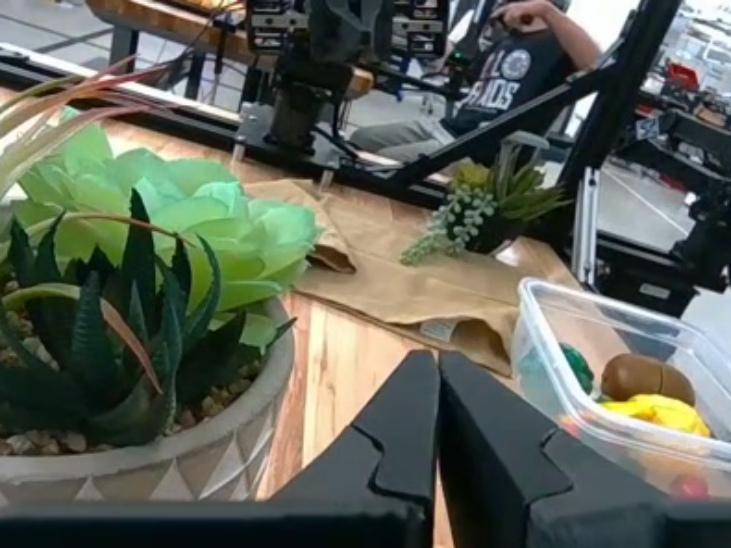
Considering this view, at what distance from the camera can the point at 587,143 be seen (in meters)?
0.740

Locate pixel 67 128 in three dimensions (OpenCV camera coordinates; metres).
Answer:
(-0.069, -0.034, 0.141)

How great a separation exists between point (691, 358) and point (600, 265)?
368 mm

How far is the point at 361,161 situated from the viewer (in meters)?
0.765

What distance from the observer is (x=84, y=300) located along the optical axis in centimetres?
11.8

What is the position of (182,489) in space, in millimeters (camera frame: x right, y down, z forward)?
(-41, 49, 137)

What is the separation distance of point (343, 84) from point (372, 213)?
0.158 m

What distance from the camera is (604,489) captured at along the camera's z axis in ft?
0.194

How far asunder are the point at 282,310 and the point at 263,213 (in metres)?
0.046

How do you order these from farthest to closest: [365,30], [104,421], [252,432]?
[365,30] → [252,432] → [104,421]

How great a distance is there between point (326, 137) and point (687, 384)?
0.503m

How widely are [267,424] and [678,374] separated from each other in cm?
37.7

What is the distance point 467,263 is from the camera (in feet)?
2.082

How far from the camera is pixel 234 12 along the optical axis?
5.793 feet

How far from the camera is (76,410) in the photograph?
126mm

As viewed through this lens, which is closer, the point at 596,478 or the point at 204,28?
the point at 596,478

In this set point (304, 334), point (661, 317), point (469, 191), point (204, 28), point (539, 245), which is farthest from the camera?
point (204, 28)

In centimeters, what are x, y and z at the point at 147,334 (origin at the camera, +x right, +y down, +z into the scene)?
(-4.6, 1.3, 12.9)

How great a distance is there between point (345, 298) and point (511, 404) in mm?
402

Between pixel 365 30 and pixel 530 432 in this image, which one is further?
pixel 365 30

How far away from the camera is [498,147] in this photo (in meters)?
0.743

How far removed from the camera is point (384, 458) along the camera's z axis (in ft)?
0.217

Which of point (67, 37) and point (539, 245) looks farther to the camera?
point (67, 37)
